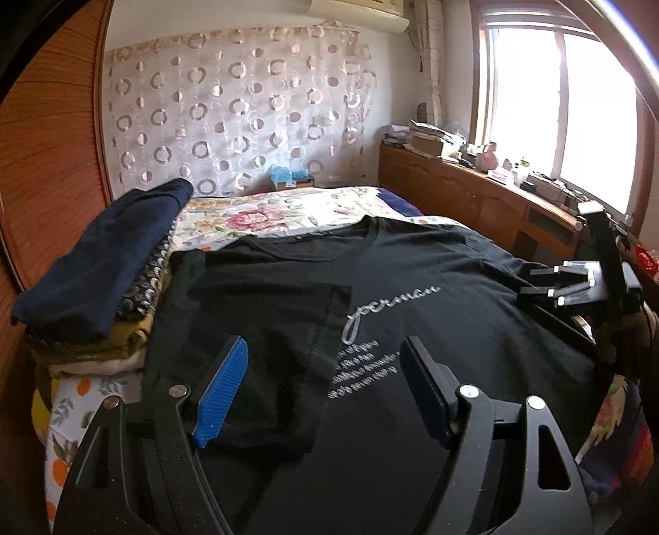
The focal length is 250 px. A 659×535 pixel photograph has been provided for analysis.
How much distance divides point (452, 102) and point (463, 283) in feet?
6.889

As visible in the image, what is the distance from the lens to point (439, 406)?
6.8cm

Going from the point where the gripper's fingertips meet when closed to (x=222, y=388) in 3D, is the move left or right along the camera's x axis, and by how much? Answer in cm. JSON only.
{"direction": "left", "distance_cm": 3.8}

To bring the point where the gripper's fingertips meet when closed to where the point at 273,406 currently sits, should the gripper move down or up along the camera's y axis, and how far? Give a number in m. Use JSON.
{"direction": "down", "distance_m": 0.052}

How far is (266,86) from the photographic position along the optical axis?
1469 millimetres

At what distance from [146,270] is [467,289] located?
1.167 ft

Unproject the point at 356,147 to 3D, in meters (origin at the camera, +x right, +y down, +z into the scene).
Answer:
(0.282, -1.120, 1.970)

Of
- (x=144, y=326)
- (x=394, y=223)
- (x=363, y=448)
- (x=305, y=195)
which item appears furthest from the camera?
(x=305, y=195)

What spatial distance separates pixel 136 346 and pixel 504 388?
316mm

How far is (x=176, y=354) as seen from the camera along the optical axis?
0.597ft

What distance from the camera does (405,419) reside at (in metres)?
0.152

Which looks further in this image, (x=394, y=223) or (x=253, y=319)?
(x=394, y=223)

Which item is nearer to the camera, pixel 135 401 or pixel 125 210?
pixel 135 401

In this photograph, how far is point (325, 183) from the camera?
2.067 metres

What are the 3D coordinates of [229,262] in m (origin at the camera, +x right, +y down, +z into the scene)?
(-0.118, -0.020, 0.306)

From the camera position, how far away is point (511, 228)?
1.108 metres

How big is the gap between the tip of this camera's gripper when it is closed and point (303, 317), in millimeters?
104

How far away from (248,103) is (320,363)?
1.973m

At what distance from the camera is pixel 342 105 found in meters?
1.720

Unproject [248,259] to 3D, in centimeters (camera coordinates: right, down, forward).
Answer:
(-9.4, -2.4, 31.0)

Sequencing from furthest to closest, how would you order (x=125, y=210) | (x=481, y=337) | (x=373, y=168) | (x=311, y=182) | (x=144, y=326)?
(x=373, y=168)
(x=311, y=182)
(x=125, y=210)
(x=481, y=337)
(x=144, y=326)

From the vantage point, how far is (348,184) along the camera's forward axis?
212.6 centimetres

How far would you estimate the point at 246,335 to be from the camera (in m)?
0.211

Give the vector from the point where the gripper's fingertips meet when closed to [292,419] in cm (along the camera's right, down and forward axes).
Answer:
(-2.0, 5.8, 1.9)

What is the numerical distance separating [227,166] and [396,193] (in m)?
1.380

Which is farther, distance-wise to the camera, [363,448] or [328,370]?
[328,370]

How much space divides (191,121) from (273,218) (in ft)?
3.913
